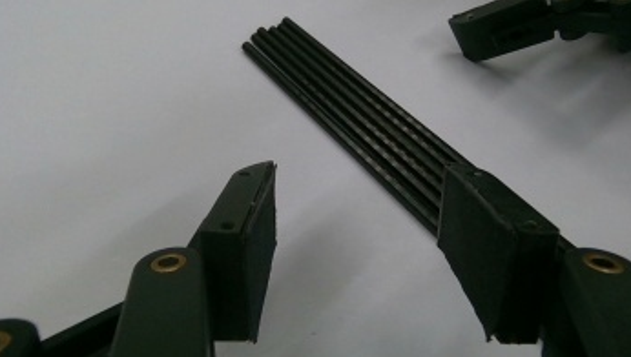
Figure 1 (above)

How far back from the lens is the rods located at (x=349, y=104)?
16.3 cm
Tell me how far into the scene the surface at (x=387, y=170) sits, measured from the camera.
15.2 cm
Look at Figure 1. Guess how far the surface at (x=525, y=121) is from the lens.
17.6 cm
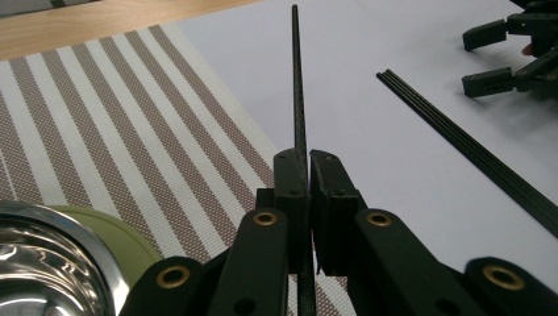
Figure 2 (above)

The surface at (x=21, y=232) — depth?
12.7 cm
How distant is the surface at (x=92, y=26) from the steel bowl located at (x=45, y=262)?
25.9 cm
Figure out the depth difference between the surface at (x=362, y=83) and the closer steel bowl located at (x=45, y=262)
14.9 cm
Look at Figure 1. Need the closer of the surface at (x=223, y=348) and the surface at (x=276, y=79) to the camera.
the surface at (x=223, y=348)
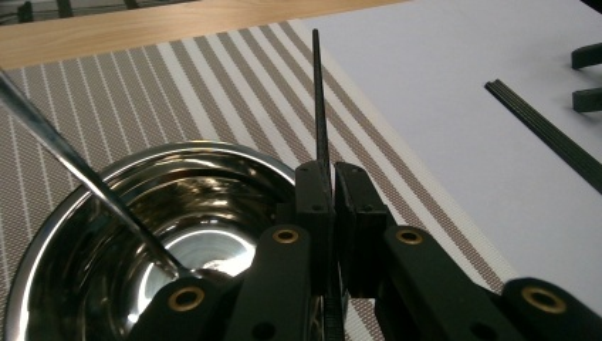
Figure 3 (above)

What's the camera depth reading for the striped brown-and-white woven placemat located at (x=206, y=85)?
26.3 cm
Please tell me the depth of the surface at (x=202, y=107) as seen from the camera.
24.9 cm
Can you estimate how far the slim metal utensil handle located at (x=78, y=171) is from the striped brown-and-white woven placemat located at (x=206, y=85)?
14.2 cm
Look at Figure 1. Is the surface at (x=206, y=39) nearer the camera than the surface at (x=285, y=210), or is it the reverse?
the surface at (x=285, y=210)
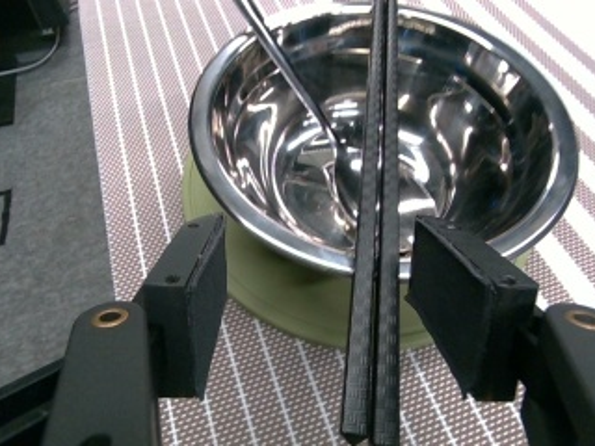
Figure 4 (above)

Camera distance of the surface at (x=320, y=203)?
18.1 cm
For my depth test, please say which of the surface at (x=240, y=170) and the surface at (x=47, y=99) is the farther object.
the surface at (x=47, y=99)
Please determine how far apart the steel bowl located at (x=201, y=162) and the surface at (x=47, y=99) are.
127.7 cm
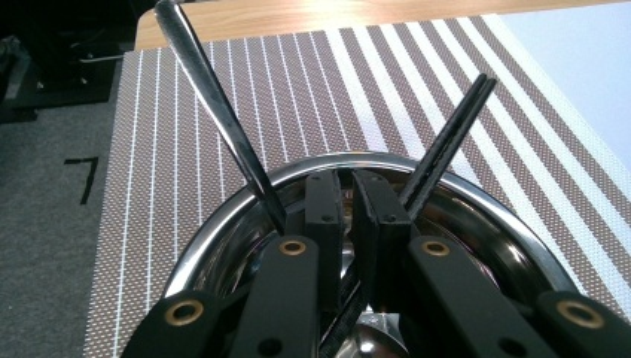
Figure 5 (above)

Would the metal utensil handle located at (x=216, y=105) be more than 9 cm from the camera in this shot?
yes
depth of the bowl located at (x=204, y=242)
10.1 cm
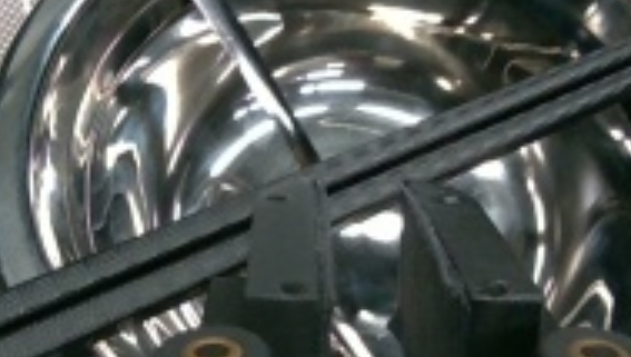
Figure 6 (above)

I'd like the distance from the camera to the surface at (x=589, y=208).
15.7 cm
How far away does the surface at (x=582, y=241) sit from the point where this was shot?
15.7 cm
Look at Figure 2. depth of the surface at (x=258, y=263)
5.7 cm
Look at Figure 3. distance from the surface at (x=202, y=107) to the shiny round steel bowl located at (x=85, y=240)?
13.6 cm
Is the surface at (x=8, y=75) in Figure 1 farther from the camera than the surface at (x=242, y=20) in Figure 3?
no
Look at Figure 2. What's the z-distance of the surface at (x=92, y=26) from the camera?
29.5 cm
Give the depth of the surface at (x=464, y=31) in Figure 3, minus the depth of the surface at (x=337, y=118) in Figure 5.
17.1 cm
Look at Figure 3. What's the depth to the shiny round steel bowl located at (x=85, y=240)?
14.5 cm
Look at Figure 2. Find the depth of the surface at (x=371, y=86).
28.4 cm
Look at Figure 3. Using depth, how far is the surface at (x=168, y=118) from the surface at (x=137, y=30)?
14.4 cm
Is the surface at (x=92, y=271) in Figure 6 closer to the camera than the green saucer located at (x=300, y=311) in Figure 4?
yes
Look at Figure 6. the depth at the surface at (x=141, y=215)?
15.4 cm
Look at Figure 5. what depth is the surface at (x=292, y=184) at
10.9 cm
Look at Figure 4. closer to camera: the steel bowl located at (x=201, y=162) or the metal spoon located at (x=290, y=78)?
the steel bowl
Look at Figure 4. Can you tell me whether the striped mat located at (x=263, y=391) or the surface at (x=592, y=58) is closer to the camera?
the striped mat located at (x=263, y=391)
